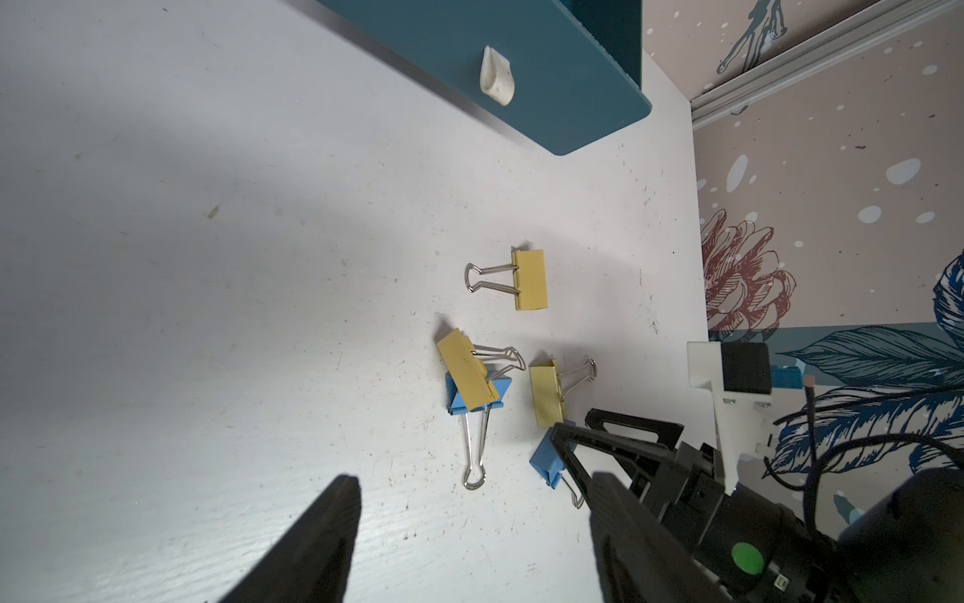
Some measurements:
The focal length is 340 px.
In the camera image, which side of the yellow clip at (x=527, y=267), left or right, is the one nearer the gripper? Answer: left
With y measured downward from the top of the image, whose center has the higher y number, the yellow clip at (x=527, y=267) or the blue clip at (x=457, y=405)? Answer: the blue clip
